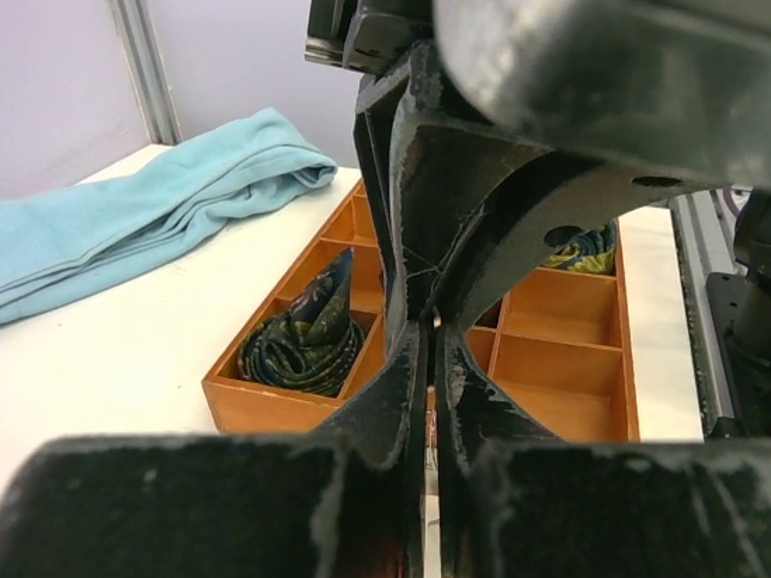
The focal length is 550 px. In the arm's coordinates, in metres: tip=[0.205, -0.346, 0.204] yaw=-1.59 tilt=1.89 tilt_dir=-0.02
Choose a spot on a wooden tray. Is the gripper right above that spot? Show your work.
Wooden tray: at (552, 347)
Where the gripper would land: (432, 333)
Error right in the picture ≈ 0.075 m
Error up in the picture ≈ 0.165 m, ignoring height (the point only appears below the landing spot because of the viewpoint)
Picture right, in the arm's axes = (cos(yaw), sin(yaw)) = (cos(-1.59), sin(-1.59)) = (-0.019, -1.000)
Picture up, in the arm's axes = (-sin(yaw), cos(yaw)) = (1.000, -0.019)
Move = error right * picture right + error up * picture up = 0.075 * (-0.019, -1.000) + 0.165 * (1.000, -0.019) = (0.164, -0.078) m
New position = tip + move = (0.205, -0.346) + (0.164, -0.078) = (0.369, -0.424) m
Distance to move = sqrt(0.164^2 + (-0.078)^2) = 0.182 m
Lined up (within 0.02 m)? 0.182 >= 0.02, so no
